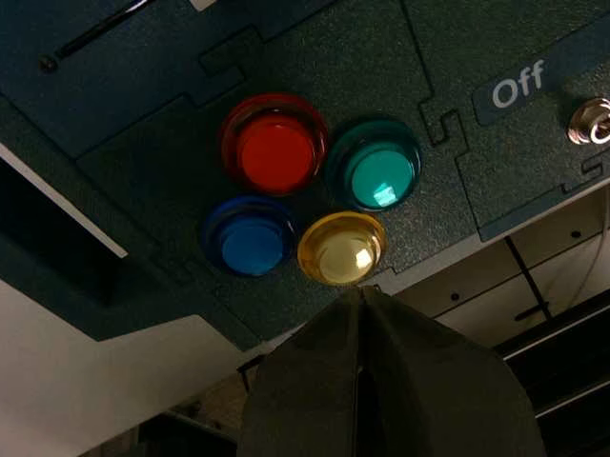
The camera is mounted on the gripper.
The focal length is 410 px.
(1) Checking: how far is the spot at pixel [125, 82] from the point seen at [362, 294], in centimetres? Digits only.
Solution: 8.8
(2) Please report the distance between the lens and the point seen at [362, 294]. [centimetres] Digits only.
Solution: 12.8
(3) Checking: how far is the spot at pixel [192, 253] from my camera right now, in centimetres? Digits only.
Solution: 14.2
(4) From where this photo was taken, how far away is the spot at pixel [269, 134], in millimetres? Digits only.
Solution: 115
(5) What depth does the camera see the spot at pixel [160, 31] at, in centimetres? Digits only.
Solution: 10.3
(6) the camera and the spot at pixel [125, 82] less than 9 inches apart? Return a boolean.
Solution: True
